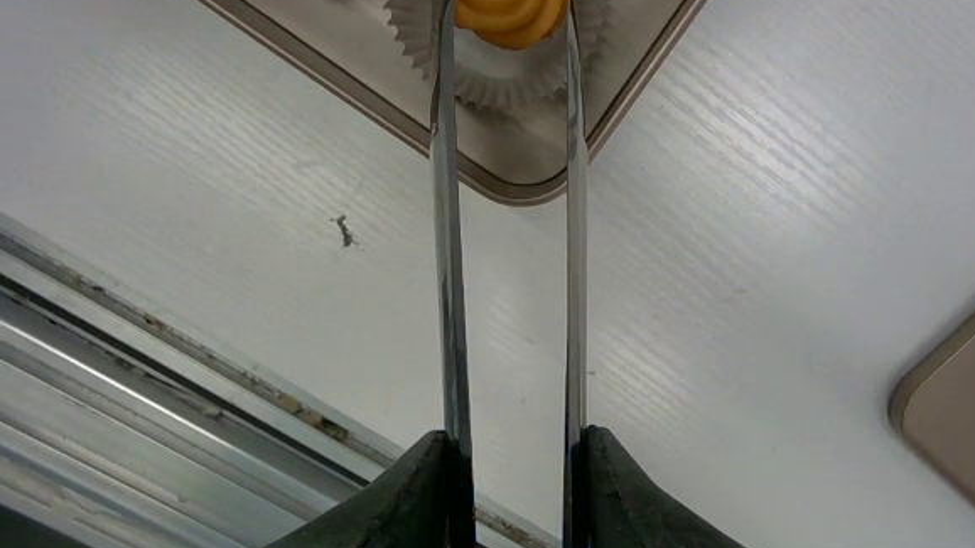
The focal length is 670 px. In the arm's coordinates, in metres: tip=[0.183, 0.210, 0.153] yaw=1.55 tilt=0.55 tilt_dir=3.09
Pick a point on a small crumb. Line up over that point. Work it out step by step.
Small crumb: at (344, 231)
Spot straight below the gripper: (524, 302)
Offset right in the image ≈ -0.070 m
Offset up in the image ≈ 0.031 m
Image right, in the arm's axes = (cos(yaw), sin(yaw)) = (cos(1.55), sin(1.55)) = (0.021, 1.000)
Image up, in the arm's axes = (-sin(yaw), cos(yaw)) = (-1.000, 0.021)
Move = offset right * image right + offset up * image up = -0.070 * (0.021, 1.000) + 0.031 * (-1.000, 0.021) = (-0.032, -0.069) m
Goal = tip + move = (0.183, 0.210) + (-0.032, -0.069) = (0.151, 0.141) m
Distance to move = sqrt((-0.032)^2 + (-0.069)^2) = 0.076 m
Lined up to begin with (within 0.02 m)? 0.076 >= 0.02, so no
